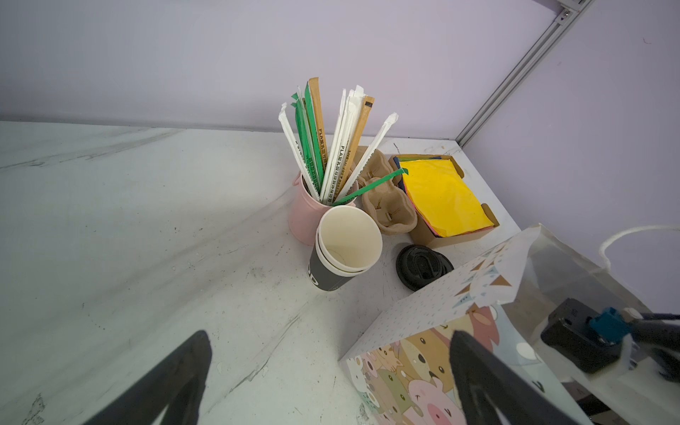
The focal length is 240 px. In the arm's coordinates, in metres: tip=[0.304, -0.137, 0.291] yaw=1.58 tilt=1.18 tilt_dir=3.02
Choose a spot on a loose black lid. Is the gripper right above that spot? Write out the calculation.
Loose black lid: pixel (423, 266)
Spot straight below the gripper: (268, 395)
Offset right in the image ≈ 0.250 m
Offset up in the image ≈ 0.184 m
Image right, in the arm's axes = (cos(yaw), sin(yaw)) = (cos(1.58), sin(1.58)) = (-0.009, 1.000)
Image up, in the arm's axes = (-sin(yaw), cos(yaw)) = (-1.000, -0.009)
Move = offset right · image right + offset up · image up = 0.250 · (-0.009, 1.000) + 0.184 · (-1.000, -0.009) = (-0.186, 0.248) m
New position = tip + move = (0.304, -0.137) + (-0.186, 0.248) = (0.118, 0.111) m
Distance to move = √((-0.186)² + 0.248²) = 0.310 m
Lined up (within 0.02 m)? 0.310 ≥ 0.02, so no
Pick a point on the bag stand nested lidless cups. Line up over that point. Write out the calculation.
Bag stand nested lidless cups: pixel (345, 246)
Spot straight below the gripper: (268, 395)
Offset right in the image ≈ 0.085 m
Offset up in the image ≈ 0.177 m
Image right, in the arm's axes = (cos(yaw), sin(yaw)) = (cos(1.58), sin(1.58)) = (-0.009, 1.000)
Image up, in the arm's axes = (-sin(yaw), cos(yaw)) = (-1.000, -0.009)
Move = offset right · image right + offset up · image up = 0.085 · (-0.009, 1.000) + 0.177 · (-1.000, -0.009) = (-0.178, 0.083) m
New position = tip + move = (0.304, -0.137) + (-0.178, 0.083) = (0.126, -0.054) m
Distance to move = √((-0.178)² + 0.083²) = 0.196 m
Lined up already (within 0.02 m)? 0.196 ≥ 0.02, so no
